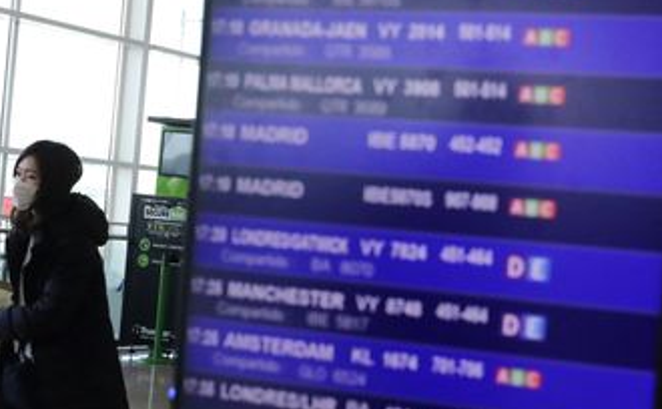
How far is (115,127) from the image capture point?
20259 millimetres

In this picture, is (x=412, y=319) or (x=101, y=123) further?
(x=101, y=123)

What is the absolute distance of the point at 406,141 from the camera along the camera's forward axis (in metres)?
1.99

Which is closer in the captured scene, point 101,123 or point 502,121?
point 502,121

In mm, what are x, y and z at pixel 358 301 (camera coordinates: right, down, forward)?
(38, 135, 2028)

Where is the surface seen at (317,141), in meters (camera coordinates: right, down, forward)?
(-0.02, -0.09, 2.06)

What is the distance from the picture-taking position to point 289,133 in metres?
2.09

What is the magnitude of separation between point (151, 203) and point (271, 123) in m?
13.4

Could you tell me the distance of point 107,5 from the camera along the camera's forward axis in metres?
20.0

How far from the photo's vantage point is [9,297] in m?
6.26

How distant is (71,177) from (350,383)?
3.99m

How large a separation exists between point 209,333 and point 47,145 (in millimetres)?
3873

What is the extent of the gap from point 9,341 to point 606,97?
4487mm

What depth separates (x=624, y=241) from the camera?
1.87 meters

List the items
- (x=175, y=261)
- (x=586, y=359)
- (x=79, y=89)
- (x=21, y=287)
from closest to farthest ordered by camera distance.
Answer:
(x=586, y=359) → (x=21, y=287) → (x=175, y=261) → (x=79, y=89)

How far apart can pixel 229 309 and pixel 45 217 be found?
3847 mm

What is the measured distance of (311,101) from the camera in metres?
2.07

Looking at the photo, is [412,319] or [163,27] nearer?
[412,319]

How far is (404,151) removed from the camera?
199 cm

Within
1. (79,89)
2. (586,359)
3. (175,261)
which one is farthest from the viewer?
(79,89)

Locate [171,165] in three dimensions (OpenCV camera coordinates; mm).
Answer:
(-1724, -423, 15857)

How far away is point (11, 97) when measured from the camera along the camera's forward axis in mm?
18383

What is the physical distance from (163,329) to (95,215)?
908 centimetres
